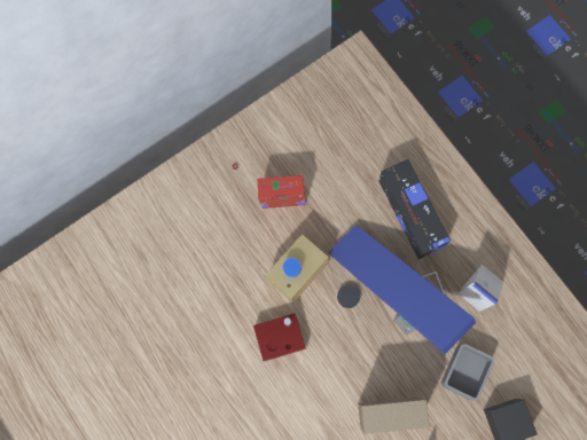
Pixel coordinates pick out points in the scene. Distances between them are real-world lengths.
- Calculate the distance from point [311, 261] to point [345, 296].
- Roughly 9 cm.
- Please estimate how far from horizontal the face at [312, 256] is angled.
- Roughly 0°.
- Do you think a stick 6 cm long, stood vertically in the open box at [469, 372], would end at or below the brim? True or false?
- False.
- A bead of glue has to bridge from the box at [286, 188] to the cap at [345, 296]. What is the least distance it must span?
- Roughly 15 cm.
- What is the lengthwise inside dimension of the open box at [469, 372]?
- Roughly 7 cm.
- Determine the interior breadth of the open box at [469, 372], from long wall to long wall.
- Roughly 5 cm.
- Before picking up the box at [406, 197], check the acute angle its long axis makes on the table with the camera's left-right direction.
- Roughly 65°.
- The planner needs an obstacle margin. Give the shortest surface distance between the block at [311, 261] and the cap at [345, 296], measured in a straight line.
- Roughly 4 cm.
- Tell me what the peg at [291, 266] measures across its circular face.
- Roughly 3 cm.
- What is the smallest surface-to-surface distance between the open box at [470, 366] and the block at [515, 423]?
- Roughly 2 cm.
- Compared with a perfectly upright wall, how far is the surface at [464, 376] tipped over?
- Roughly 90°.
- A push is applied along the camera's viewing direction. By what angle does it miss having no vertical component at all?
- Roughly 77°.
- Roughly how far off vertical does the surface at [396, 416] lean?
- Roughly 90°.
